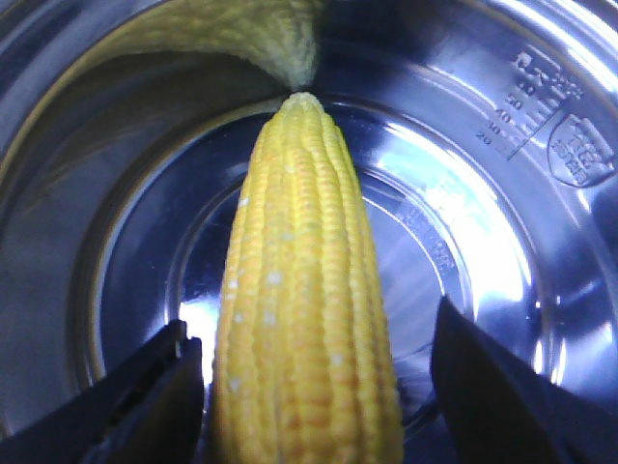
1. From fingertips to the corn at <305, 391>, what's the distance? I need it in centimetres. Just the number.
2.4
